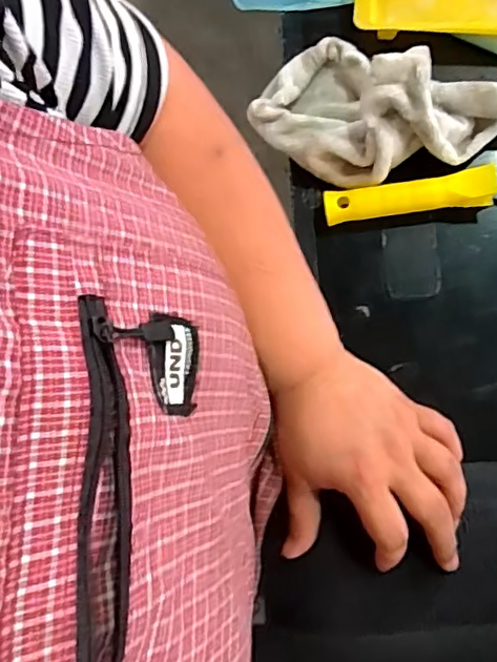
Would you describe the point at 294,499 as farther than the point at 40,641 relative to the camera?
Yes

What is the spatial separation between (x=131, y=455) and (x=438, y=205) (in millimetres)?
317

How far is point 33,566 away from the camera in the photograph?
0.19 m

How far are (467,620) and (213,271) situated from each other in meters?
0.30

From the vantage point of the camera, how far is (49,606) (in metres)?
0.19

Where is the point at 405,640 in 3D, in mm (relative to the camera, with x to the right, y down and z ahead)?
(106, 200, 411)

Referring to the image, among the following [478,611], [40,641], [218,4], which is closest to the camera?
[40,641]

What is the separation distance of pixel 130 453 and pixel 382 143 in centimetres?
29.9

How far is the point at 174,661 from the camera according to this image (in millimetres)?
228

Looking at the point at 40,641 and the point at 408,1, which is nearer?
the point at 40,641

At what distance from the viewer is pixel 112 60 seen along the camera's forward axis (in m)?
0.26

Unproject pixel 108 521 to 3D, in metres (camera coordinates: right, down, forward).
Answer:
(-0.043, 0.059, 0.207)

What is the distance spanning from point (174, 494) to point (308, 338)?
18.6 centimetres

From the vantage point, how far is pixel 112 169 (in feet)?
0.78

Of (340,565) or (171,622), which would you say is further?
(340,565)

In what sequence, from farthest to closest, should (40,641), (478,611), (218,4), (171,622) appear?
(218,4)
(478,611)
(171,622)
(40,641)

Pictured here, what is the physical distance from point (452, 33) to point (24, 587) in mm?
462

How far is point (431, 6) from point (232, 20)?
1299 mm

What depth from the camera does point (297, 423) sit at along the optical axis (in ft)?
1.29

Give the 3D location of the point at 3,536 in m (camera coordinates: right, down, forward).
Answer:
(-0.065, 0.054, 0.182)

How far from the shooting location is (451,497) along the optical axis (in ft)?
1.29

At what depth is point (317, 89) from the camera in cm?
45.7

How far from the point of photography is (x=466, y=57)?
453mm
